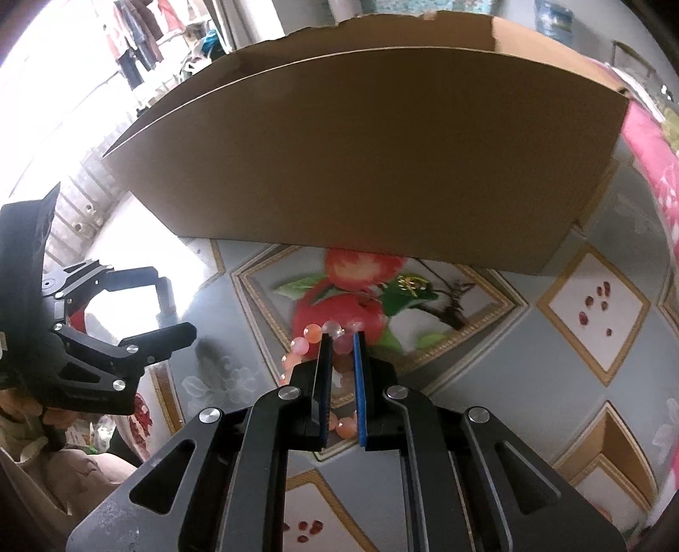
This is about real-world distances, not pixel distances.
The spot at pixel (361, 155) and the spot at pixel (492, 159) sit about 6.2 centimeters from each other.
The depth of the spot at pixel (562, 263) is 14.5 centimeters.
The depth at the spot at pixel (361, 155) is 11.5 centimeters.
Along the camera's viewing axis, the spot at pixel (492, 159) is 9.2 centimeters out.
